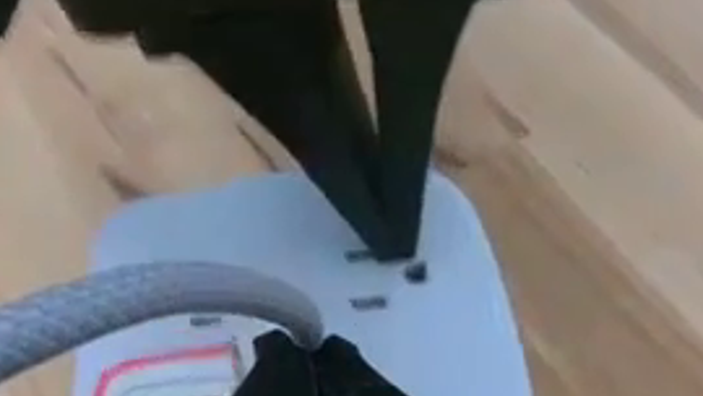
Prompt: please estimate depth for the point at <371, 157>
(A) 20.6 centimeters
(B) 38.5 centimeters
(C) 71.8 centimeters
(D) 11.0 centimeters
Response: (A) 20.6 centimeters

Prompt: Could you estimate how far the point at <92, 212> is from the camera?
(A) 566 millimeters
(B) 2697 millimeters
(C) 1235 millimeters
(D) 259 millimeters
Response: (D) 259 millimeters

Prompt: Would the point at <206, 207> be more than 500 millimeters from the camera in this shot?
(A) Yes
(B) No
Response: (B) No

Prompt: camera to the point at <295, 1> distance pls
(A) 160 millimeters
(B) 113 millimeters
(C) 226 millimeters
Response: (B) 113 millimeters

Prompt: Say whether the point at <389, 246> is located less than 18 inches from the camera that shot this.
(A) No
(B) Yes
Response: (B) Yes

